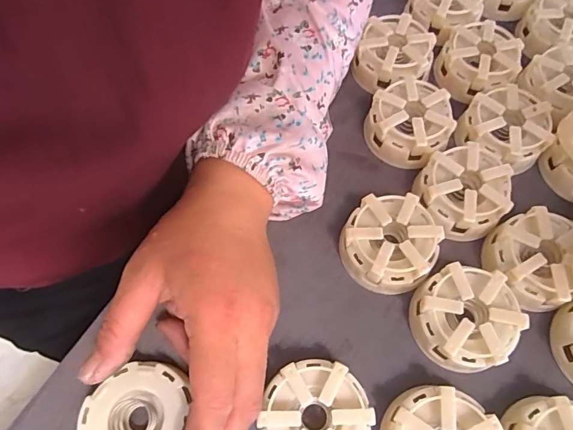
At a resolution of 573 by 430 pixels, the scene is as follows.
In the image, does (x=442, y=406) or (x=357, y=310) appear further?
(x=357, y=310)

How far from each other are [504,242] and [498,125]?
0.310ft

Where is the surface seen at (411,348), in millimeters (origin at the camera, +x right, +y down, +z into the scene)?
(83, 89, 279)

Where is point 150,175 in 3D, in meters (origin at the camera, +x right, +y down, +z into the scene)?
(-0.074, -0.021, 0.241)

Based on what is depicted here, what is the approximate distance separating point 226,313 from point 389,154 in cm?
18.5

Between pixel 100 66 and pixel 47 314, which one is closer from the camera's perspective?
pixel 100 66

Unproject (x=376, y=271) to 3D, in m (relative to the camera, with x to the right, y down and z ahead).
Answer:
(0.058, 0.036, 0.269)

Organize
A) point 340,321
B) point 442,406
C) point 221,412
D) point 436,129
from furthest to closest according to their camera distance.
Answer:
point 436,129, point 340,321, point 442,406, point 221,412

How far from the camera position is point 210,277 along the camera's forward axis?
0.223 meters

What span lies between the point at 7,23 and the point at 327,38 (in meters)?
0.191

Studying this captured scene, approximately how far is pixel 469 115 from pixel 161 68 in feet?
0.774

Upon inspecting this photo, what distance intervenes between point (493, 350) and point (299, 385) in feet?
0.383

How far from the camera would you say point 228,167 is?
0.860 ft

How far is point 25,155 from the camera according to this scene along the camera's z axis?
206 mm

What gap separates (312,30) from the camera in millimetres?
303

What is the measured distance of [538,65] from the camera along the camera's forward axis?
0.347m

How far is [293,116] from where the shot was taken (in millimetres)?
280

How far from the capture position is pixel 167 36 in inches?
8.62

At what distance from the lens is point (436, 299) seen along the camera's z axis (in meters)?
0.260

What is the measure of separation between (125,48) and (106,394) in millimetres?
191

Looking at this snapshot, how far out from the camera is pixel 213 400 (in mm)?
208

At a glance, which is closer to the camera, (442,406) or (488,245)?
(442,406)

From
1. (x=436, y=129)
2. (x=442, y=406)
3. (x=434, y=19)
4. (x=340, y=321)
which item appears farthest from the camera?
(x=434, y=19)
